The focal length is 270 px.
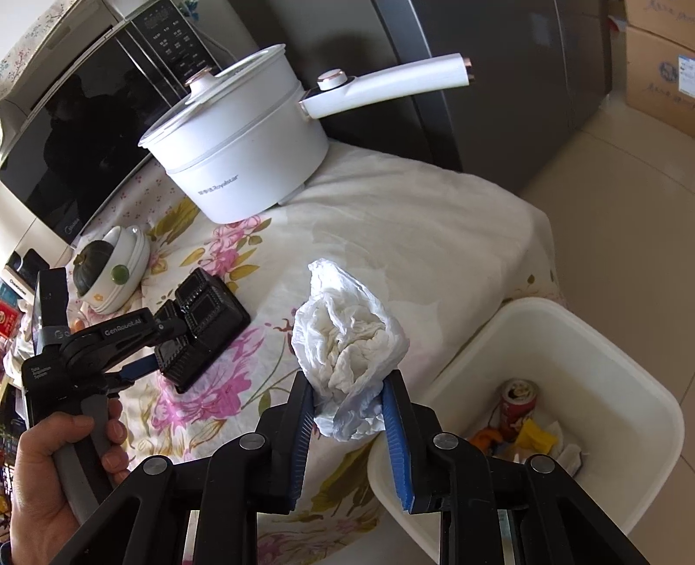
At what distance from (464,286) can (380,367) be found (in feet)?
0.447

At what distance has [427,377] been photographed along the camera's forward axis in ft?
0.660

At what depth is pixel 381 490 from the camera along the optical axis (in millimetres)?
205

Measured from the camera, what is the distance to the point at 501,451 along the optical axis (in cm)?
34.1

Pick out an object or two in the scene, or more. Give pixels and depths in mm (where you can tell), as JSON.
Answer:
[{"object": "black microwave", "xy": [87, 130]}, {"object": "red can", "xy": [519, 401], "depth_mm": 336}, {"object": "crumpled white tissue wad", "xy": [347, 343], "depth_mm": 115}, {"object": "white plastic waste bin", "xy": [608, 360]}]

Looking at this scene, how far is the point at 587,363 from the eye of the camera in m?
0.215

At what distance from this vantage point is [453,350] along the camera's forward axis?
0.205 metres

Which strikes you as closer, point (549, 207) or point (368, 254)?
point (368, 254)

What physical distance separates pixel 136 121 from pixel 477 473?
0.624 m

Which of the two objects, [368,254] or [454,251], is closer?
[454,251]

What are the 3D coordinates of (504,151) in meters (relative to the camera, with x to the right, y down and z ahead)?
(0.290, -0.261, 0.466)

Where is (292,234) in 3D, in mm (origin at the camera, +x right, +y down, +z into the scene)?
(-60, -66, 337)

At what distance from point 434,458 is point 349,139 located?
0.717 m

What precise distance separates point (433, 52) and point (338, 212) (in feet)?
0.815

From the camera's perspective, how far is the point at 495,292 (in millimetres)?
207

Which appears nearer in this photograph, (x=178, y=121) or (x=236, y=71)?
(x=178, y=121)

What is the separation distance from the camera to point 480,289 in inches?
8.27

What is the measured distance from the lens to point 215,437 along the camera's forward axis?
0.228 metres
